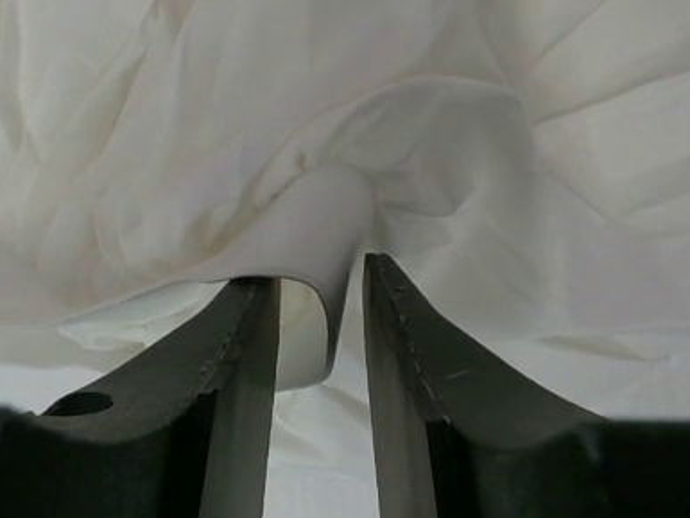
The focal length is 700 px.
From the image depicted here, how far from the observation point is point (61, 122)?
0.20 meters

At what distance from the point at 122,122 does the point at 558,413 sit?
16.1 centimetres

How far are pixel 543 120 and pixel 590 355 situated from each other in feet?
0.22

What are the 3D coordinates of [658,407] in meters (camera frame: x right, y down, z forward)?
(0.091, 0.043, 0.206)

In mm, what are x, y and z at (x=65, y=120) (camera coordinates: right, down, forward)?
(-83, -41, 204)

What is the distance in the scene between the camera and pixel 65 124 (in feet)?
0.67

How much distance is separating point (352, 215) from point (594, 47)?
7.3cm

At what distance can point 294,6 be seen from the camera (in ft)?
0.57

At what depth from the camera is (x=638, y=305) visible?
18.4cm

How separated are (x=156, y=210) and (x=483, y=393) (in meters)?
0.14

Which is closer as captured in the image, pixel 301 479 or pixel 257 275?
pixel 257 275

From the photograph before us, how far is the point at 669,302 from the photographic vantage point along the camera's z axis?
183 mm

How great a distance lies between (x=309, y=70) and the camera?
17.5 cm

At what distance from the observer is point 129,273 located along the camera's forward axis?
19.8 cm

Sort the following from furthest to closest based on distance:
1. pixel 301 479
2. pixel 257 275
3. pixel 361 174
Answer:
pixel 301 479
pixel 361 174
pixel 257 275

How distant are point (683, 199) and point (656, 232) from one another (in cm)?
1.0

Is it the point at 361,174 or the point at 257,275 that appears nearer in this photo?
the point at 257,275

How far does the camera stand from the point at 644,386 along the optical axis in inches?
8.11

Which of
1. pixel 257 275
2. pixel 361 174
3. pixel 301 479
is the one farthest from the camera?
pixel 301 479

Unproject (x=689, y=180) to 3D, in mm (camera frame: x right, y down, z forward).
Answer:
(84, -19, 173)

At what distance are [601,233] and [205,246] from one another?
10.2 cm

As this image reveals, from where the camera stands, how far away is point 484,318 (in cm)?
19.1
